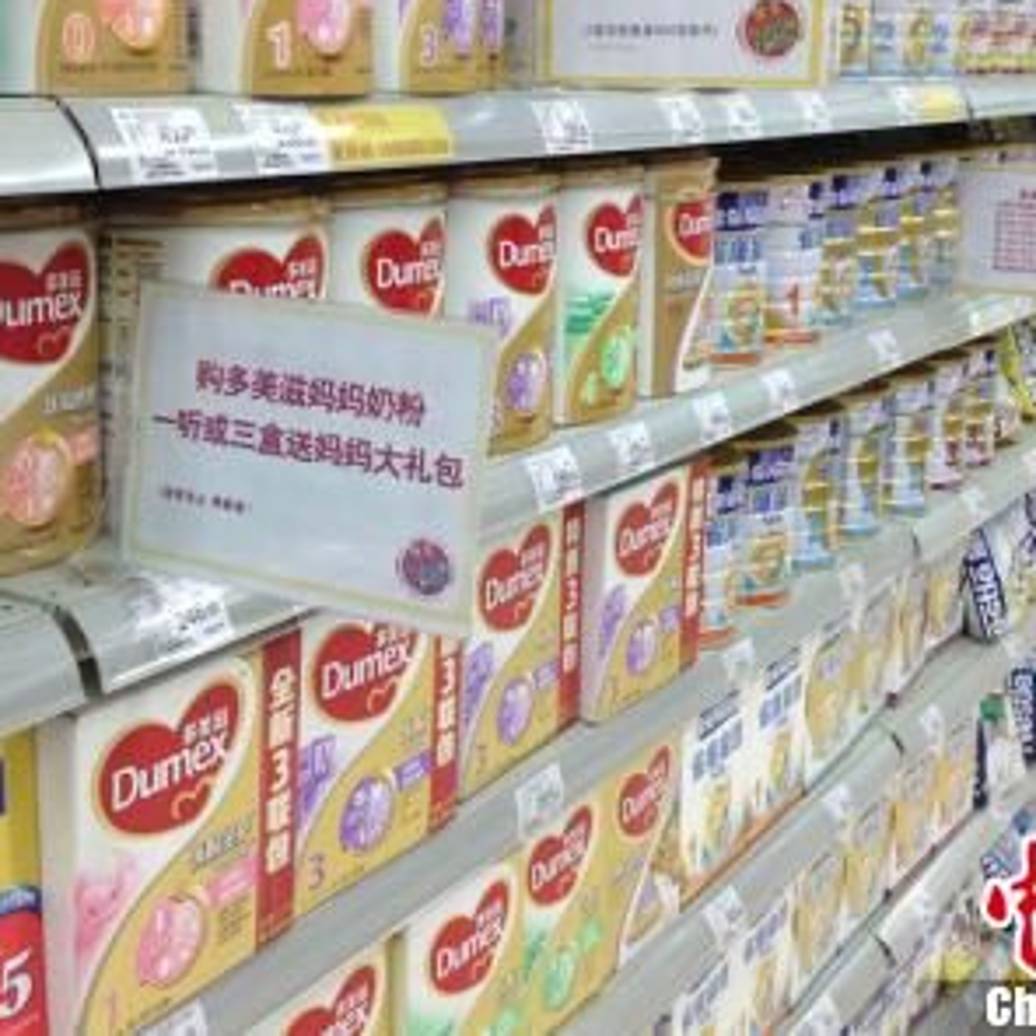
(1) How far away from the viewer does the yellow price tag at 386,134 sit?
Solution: Around 1.23 m
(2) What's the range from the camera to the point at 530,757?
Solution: Around 1.52 m
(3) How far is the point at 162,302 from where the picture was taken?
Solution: Around 1.19 m
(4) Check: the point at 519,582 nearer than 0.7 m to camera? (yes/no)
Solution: No
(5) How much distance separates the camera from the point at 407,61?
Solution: Around 1.31 m
